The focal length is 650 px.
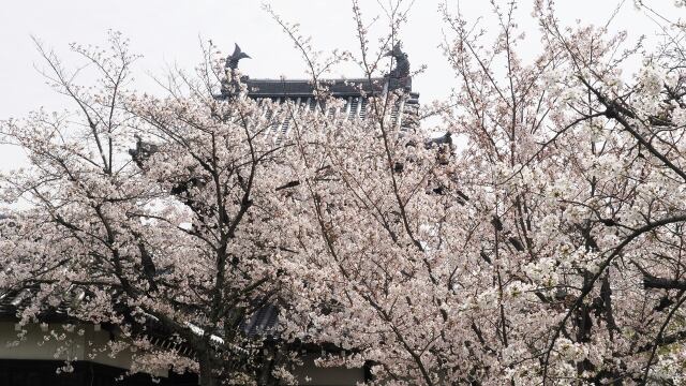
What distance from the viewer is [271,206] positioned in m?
9.03

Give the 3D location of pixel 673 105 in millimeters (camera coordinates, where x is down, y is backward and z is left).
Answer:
(-566, -4184, -2141)

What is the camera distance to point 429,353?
671 cm

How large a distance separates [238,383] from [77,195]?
338cm

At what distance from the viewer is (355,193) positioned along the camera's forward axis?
21.8ft

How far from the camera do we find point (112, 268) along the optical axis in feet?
29.8

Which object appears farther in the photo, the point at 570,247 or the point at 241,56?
the point at 241,56

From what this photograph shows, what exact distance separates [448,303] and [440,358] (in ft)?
4.87

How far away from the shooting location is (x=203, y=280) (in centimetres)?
1041

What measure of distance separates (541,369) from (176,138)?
6.38 meters

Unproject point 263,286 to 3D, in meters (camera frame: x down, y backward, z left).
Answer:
(1.38, -9.49, 1.17)

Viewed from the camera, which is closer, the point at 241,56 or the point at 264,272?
the point at 264,272

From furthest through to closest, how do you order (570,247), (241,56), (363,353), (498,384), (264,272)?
(241,56) → (264,272) → (363,353) → (498,384) → (570,247)

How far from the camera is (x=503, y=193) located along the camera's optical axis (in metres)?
6.45

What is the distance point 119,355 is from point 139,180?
10.5ft

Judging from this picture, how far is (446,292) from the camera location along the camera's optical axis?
239 inches

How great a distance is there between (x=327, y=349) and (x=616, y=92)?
7.24 meters

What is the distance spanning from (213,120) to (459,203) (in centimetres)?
360

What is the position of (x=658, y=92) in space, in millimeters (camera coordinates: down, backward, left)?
(-573, -3691, -1804)

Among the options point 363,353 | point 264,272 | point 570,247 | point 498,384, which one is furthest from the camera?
point 264,272

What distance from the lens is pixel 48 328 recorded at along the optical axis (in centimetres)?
1007

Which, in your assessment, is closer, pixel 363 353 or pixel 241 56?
pixel 363 353

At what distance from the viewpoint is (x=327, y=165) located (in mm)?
9094
